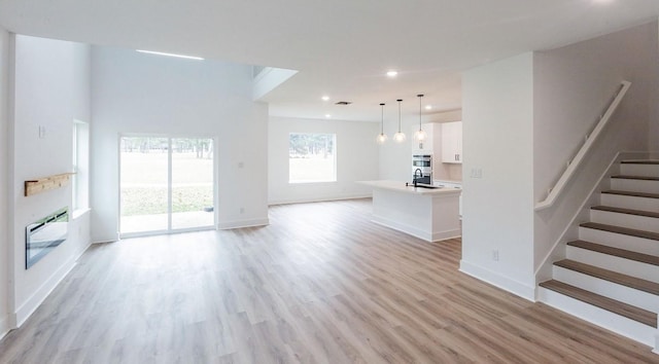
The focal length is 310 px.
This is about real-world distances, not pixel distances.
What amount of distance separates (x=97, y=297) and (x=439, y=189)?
5.13 m

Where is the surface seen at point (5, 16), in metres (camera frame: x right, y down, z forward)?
(-2.53, -1.29, 2.46)

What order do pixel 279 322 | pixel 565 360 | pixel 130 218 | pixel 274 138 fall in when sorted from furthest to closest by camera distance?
pixel 274 138 > pixel 130 218 > pixel 279 322 > pixel 565 360

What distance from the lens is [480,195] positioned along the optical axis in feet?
12.5

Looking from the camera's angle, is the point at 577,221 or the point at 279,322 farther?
the point at 577,221

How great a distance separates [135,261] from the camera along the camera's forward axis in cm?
454

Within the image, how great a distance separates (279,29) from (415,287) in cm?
302

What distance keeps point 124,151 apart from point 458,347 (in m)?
6.10

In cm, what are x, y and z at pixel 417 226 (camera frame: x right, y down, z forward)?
(163, 83, 584)

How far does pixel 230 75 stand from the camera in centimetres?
648

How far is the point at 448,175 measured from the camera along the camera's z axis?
858 cm

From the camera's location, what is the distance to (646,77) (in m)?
4.46

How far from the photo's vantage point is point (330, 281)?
377 centimetres

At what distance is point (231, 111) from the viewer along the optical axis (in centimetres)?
654

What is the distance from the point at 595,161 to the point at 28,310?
635 cm

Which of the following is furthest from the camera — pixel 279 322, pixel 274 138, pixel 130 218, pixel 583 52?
pixel 274 138

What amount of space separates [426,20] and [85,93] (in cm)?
536

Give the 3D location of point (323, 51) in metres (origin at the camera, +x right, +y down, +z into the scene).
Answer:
(-0.06, -1.39, 3.36)

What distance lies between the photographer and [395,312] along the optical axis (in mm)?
3008

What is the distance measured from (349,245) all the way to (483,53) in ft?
11.1

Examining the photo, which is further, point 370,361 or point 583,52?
point 583,52

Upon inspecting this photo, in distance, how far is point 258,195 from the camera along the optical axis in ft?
22.6

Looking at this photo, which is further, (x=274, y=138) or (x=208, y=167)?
(x=274, y=138)
